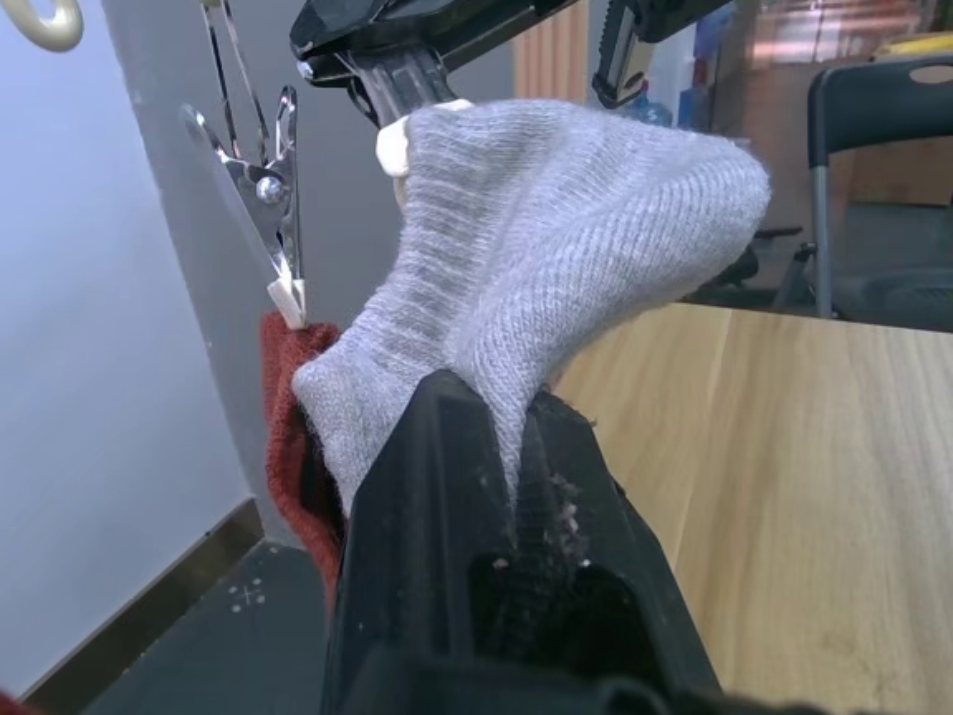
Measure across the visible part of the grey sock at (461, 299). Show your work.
Physical size ≈ 7.3 cm
Edge pixels: (323, 448), (629, 120)
Size in pixels = sqrt((629 - 323)^2 + (448 - 120)^2) = 449 px
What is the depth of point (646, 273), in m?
0.084
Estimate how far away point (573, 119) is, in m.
0.108
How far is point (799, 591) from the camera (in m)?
0.299
